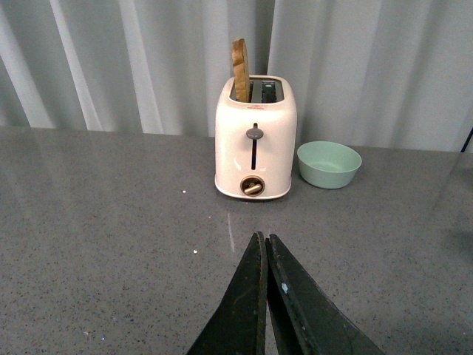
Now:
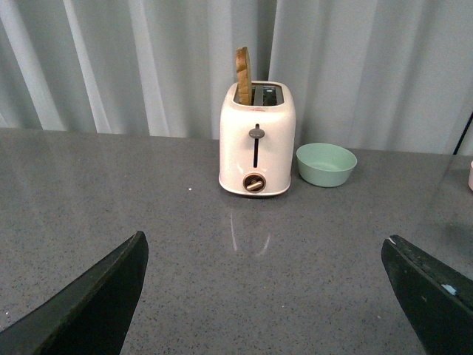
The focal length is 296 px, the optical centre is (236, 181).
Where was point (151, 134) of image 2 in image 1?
[144, 131]
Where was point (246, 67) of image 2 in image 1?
[243, 61]
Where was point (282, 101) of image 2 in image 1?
[282, 98]
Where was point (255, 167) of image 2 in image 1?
[253, 169]
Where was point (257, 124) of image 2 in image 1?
[255, 123]
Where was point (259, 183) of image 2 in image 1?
[258, 186]
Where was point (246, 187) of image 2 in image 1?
[244, 190]
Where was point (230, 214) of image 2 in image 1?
[226, 219]
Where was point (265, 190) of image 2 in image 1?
[264, 193]
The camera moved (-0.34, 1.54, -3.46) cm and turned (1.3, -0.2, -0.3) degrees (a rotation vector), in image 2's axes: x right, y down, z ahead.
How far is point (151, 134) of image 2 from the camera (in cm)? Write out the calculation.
In image 1: (144, 131)
Lens distortion: small
Corrected for the turn = (144, 131) rotated by (-1.3, 0.2, 0.3) degrees = (146, 137)
Shift in x = 146 - 151 = -5 px, too small to triangulate
Estimated depth: about 80.4 cm
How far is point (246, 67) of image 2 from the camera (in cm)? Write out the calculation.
In image 1: (243, 61)
Lens distortion: small
Corrected for the turn = (243, 61) rotated by (-1.3, 0.2, 0.3) degrees = (245, 69)
Shift in y = 69 - 67 = 2 px, too small to triangulate
Estimated depth: about 50.3 cm
